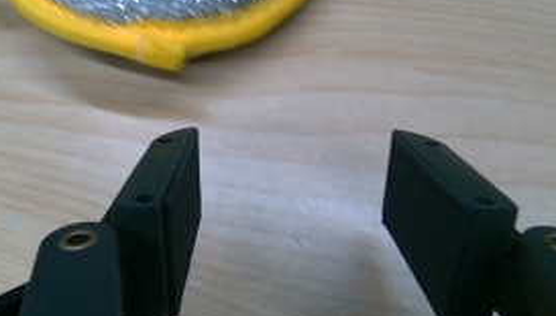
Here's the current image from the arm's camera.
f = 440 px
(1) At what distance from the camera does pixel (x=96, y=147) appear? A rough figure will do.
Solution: 0.14 meters
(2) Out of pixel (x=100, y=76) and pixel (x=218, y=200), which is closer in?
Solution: pixel (x=218, y=200)
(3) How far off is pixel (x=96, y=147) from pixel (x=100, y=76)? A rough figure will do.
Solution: 0.03 meters
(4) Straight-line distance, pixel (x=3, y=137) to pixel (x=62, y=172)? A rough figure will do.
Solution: 0.03 meters
